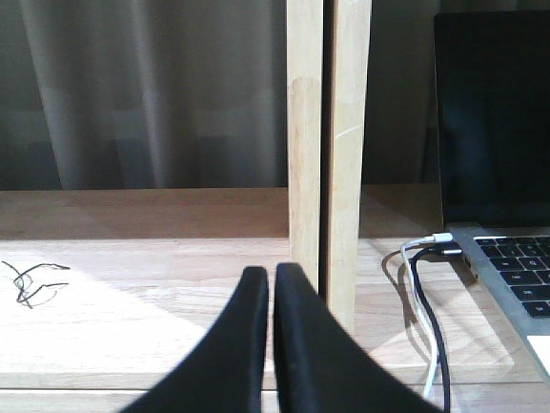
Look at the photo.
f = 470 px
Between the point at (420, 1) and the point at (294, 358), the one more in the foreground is the point at (294, 358).
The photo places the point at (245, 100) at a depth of 63 cm.
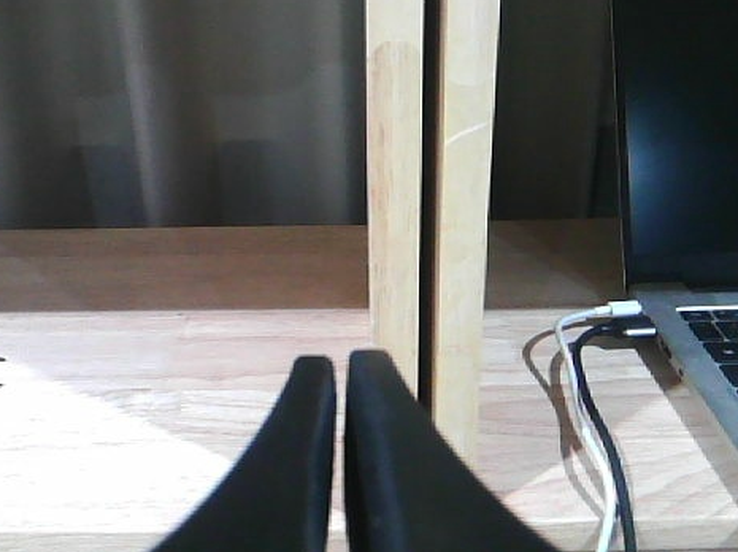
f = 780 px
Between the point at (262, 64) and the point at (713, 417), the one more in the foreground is the point at (713, 417).
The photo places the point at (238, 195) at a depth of 67 cm.
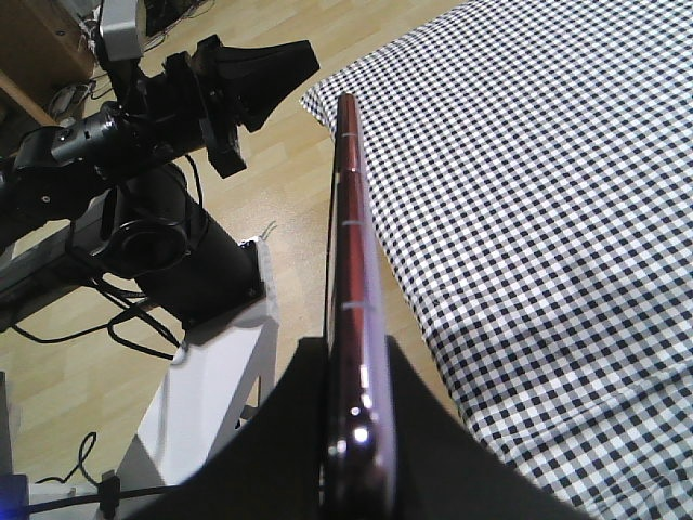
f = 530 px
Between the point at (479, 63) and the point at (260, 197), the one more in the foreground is the point at (479, 63).
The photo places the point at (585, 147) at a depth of 83 cm.
